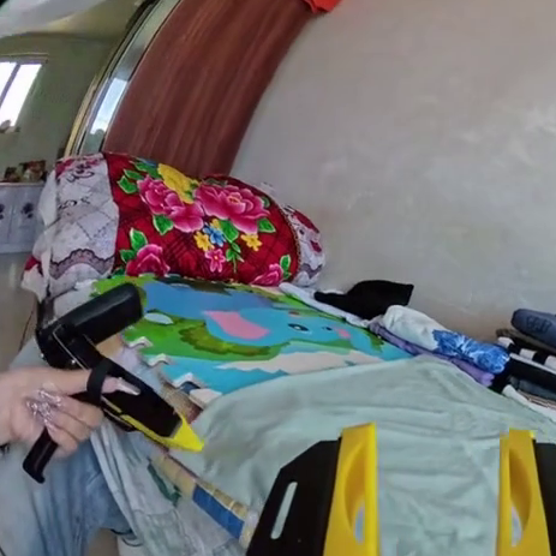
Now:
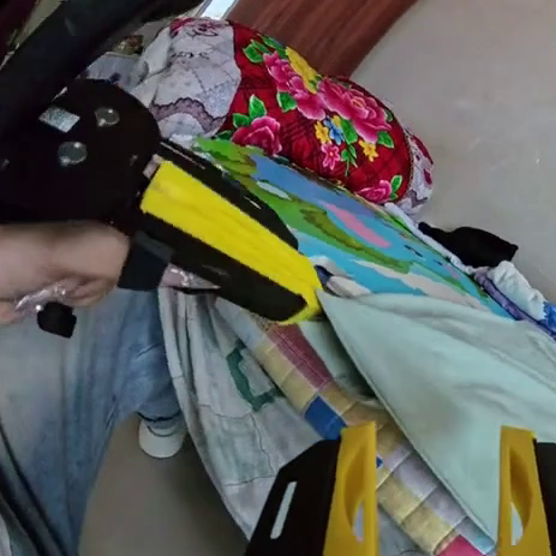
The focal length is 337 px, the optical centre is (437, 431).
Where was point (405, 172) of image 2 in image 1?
[291, 250]
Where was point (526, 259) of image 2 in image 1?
[424, 295]
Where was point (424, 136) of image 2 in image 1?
[305, 208]
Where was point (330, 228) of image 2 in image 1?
[205, 340]
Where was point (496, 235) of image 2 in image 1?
[391, 281]
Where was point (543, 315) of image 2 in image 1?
[435, 344]
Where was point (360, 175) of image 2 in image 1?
[249, 268]
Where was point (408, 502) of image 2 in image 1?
hidden
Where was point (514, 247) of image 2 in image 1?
[410, 287]
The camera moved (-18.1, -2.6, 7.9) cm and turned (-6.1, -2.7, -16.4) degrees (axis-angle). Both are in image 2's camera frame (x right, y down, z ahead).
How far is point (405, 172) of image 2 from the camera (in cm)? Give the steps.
Same point in image 1: (291, 250)
Lens distortion: too large to triangulate
Depth ≈ 110.7 cm
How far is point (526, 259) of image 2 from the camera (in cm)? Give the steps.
Same point in image 1: (424, 295)
Lens distortion: too large to triangulate
Depth ≈ 132.6 cm
